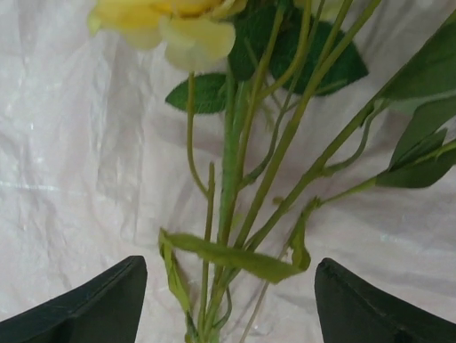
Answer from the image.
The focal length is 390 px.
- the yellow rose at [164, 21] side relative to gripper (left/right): left
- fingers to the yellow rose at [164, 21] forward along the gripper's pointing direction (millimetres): 42
